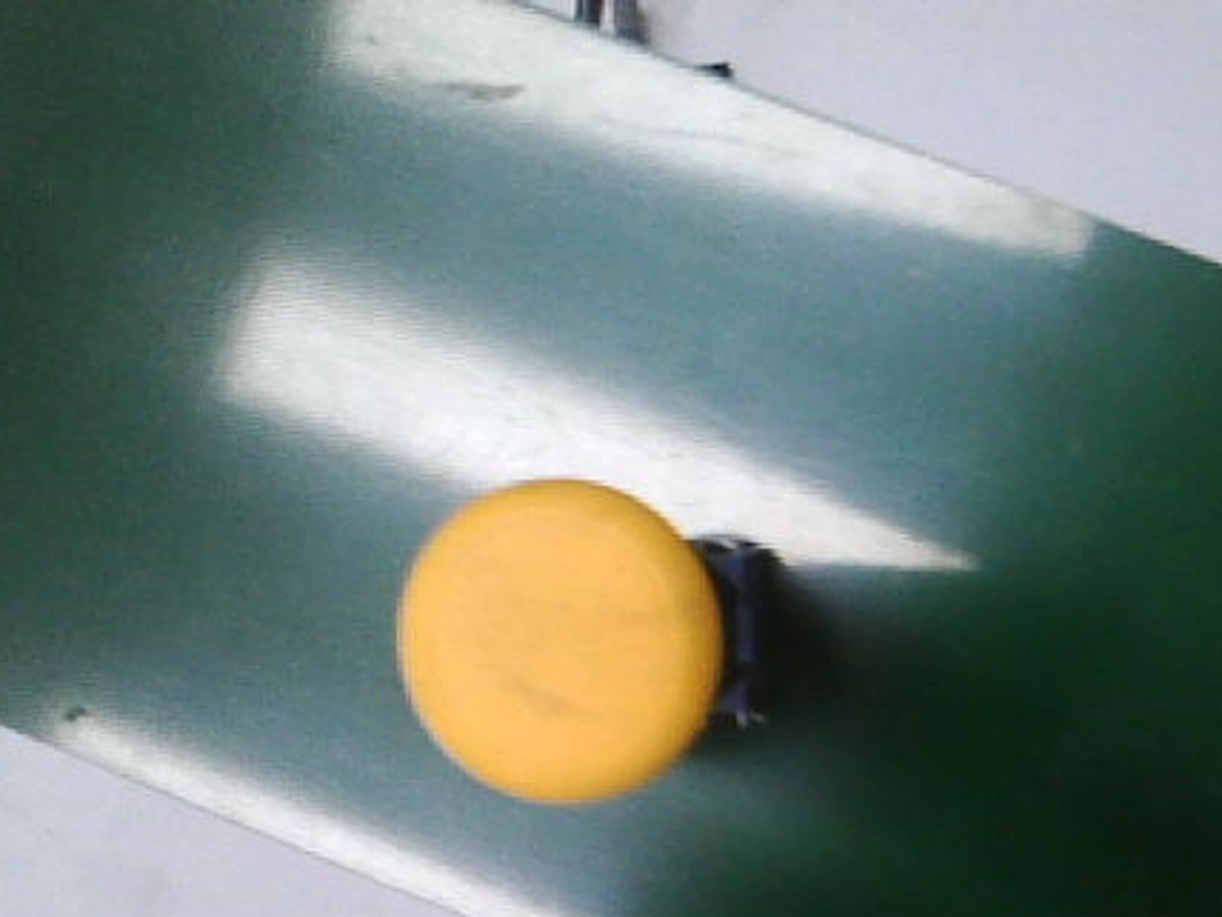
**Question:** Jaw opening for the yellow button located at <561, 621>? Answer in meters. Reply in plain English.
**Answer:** The physical width of the yellow button located at <561, 621> comes out to 0.035 m.

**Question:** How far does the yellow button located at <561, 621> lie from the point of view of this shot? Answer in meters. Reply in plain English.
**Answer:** The yellow button located at <561, 621> has a depth from the camera of 0.151 m.

